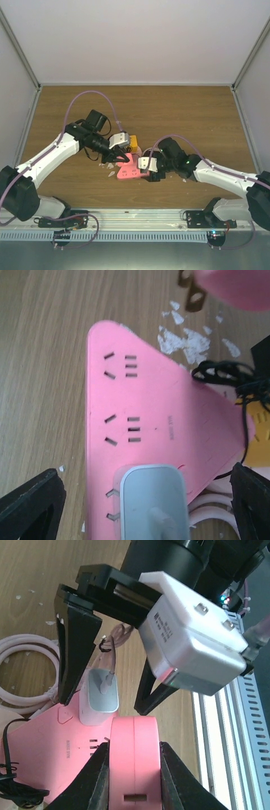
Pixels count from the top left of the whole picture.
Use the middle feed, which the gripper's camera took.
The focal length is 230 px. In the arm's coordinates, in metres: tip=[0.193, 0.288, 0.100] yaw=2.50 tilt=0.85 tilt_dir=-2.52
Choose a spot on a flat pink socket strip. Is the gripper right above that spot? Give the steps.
Flat pink socket strip: pixel (151, 414)
Where the gripper would land: (147, 480)
Gap right in the picture: about 0.014 m
Gap up in the picture: about 0.039 m
Picture right, in the arm's axes = (cos(yaw), sin(yaw)) = (cos(2.50), sin(2.50)) = (-0.801, 0.598)
Picture up, in the arm's axes = (-sin(yaw), cos(yaw)) = (-0.598, -0.801)
Move = gap right * picture right + gap up * picture up = 0.014 * (-0.801, 0.598) + 0.039 * (-0.598, -0.801) = (-0.035, -0.023) m
Goal = tip + move = (0.193, 0.288) + (-0.035, -0.023) = (0.158, 0.265) m
Distance to move = sqrt((-0.035)^2 + (-0.023)^2) = 0.042 m
Lined up (within 0.02 m)? 0.042 >= 0.02, so no
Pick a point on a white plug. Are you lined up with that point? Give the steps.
White plug: pixel (214, 512)
Where the gripper would land: (147, 480)
Gap right in the picture: about 0.084 m
Gap up in the picture: about -0.025 m
Picture right, in the arm's axes = (cos(yaw), sin(yaw)) = (cos(2.50), sin(2.50)) = (-0.801, 0.598)
Picture up, in the arm's axes = (-sin(yaw), cos(yaw)) = (-0.598, -0.801)
Move = gap right * picture right + gap up * picture up = 0.084 * (-0.801, 0.598) + (-0.025) * (-0.598, -0.801) = (-0.052, 0.070) m
Goal = tip + move = (0.193, 0.288) + (-0.052, 0.070) = (0.141, 0.358) m
Distance to move = sqrt((-0.052)^2 + 0.070^2) = 0.087 m
Lined up (within 0.02 m)? 0.087 >= 0.02, so no
